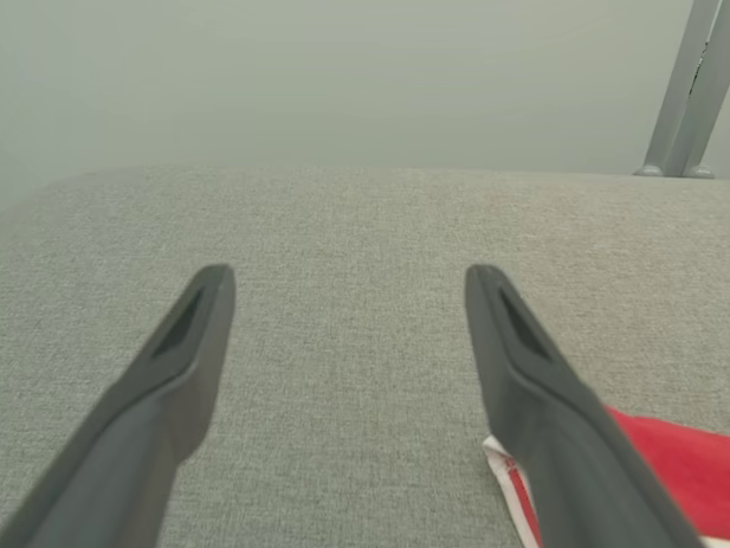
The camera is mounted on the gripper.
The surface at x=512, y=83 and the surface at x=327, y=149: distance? About 25.0 cm
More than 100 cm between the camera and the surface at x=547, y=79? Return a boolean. False
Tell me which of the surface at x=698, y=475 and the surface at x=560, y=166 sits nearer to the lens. The surface at x=698, y=475
